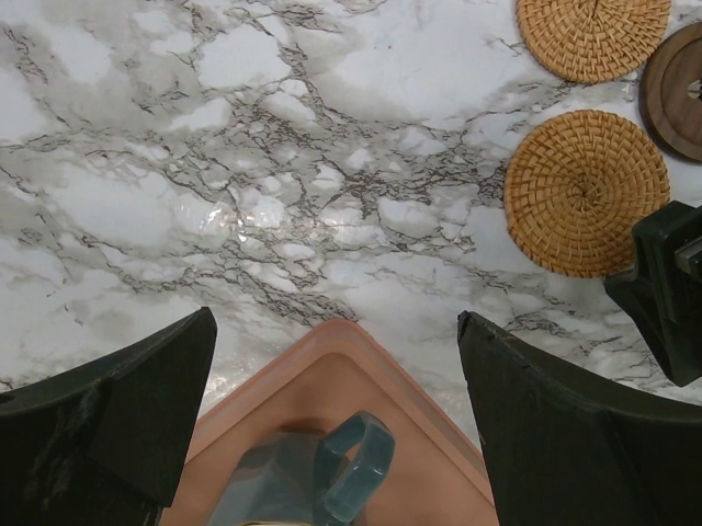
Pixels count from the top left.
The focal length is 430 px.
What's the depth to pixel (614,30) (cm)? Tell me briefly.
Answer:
Pixel (614,30) appears at a camera distance of 26.8 centimeters.
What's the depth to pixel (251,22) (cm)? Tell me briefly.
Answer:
Pixel (251,22) appears at a camera distance of 27.2 centimeters.
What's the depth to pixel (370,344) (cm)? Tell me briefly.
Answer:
Pixel (370,344) appears at a camera distance of 27.5 centimeters.
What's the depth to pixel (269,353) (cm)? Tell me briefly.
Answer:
Pixel (269,353) appears at a camera distance of 28.2 centimeters.
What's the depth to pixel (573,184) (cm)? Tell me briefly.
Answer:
Pixel (573,184) appears at a camera distance of 27.5 centimeters.
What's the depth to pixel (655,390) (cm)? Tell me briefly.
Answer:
Pixel (655,390) appears at a camera distance of 28.5 centimeters.
